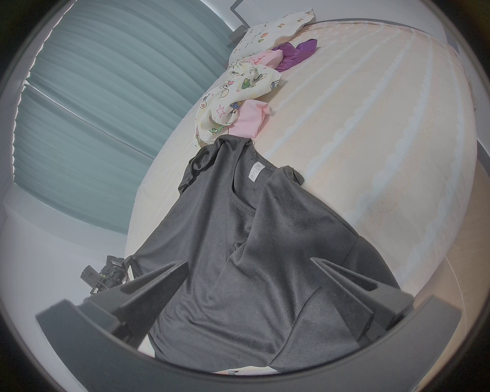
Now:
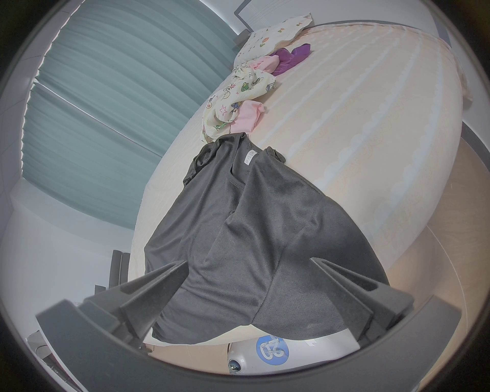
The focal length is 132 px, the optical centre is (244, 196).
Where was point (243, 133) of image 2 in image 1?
[249, 139]
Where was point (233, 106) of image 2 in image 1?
[232, 106]
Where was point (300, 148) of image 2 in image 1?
[322, 166]
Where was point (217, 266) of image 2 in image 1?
[223, 306]
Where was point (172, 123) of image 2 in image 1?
[166, 123]
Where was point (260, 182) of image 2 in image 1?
[275, 211]
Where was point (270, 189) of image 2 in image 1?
[288, 221]
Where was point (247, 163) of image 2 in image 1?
[253, 179]
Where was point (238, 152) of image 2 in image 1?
[240, 163]
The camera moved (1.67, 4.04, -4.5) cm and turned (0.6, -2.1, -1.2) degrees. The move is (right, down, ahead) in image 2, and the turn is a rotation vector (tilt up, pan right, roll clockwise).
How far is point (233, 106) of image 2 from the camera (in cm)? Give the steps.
Match in image 1: (232, 106)
Lens distortion: too large to triangulate
Estimated depth ≈ 29.3 cm
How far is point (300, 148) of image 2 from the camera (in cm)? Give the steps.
Match in image 1: (322, 166)
Lens distortion: too large to triangulate
Estimated depth ≈ 19.1 cm
